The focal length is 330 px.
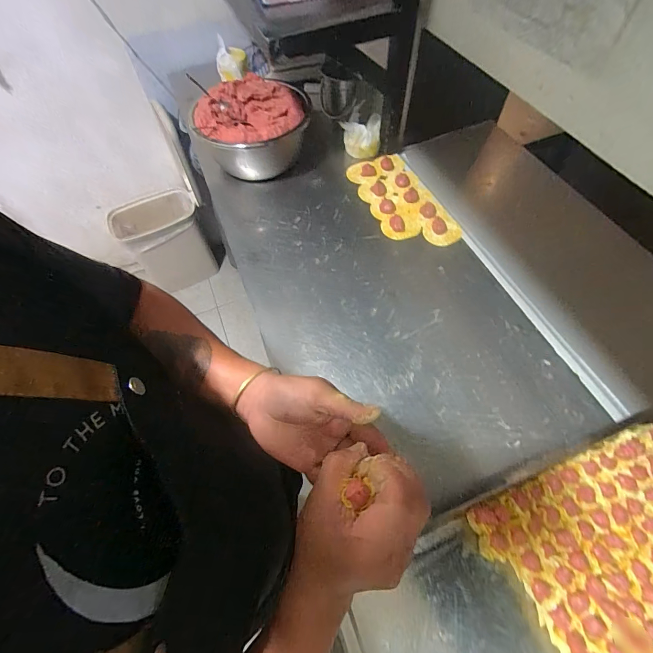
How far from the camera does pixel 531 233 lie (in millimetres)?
1020

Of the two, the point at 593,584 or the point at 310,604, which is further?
the point at 593,584

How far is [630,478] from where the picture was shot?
467mm

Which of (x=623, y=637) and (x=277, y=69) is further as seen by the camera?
(x=277, y=69)

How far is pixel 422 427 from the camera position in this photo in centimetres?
54.2

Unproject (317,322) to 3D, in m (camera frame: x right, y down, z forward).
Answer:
(-0.017, -0.008, 0.640)

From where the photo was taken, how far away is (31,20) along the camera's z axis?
91.5cm

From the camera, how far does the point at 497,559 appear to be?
431mm

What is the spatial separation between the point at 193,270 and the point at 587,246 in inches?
62.73

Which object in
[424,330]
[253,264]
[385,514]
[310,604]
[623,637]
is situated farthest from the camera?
[253,264]

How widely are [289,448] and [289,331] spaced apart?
1.108 feet

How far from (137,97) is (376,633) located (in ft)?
4.978

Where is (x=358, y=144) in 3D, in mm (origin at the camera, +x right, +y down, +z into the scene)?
(81, -455, 829)

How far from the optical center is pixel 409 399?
0.565 m

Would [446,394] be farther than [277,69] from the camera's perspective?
No

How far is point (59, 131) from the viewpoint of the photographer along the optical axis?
1.120 meters

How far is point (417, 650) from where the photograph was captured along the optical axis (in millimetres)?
412

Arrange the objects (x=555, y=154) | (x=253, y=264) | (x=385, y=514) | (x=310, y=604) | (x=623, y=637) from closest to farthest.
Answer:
(x=385, y=514), (x=310, y=604), (x=623, y=637), (x=253, y=264), (x=555, y=154)

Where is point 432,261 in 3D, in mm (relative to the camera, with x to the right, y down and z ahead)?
(225, -139, 706)

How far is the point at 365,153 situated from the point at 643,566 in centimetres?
90.2

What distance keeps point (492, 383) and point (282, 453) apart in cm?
41.1

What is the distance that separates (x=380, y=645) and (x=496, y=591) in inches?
6.59

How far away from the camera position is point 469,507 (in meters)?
0.458
